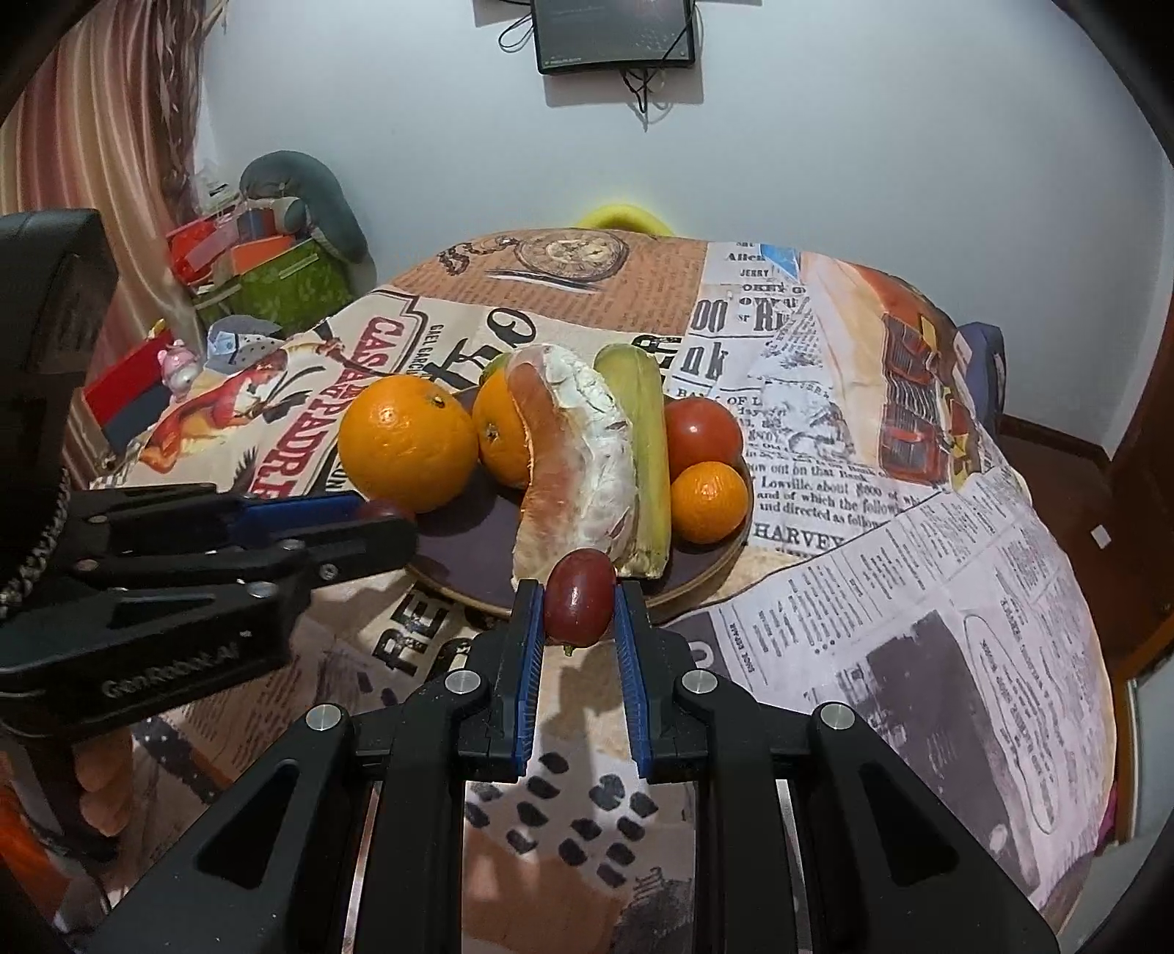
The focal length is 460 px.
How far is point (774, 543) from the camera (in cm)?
20.0
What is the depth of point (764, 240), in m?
1.02
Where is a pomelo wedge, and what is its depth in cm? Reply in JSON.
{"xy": [580, 470], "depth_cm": 15.1}
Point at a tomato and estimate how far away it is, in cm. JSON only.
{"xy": [703, 437], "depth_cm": 20.4}
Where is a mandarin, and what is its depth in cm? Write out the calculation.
Pixel: (709, 502)
Edges: (708, 461), (712, 543)
Size in pixels = √((712 − 708)² + (543 − 461)²) = 82 px
Real size ≈ 3.5 cm
Depth = focal length × real size ÷ size in pixels = 460 × 3.5 ÷ 82 = 19.6 cm
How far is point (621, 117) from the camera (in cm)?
88.2
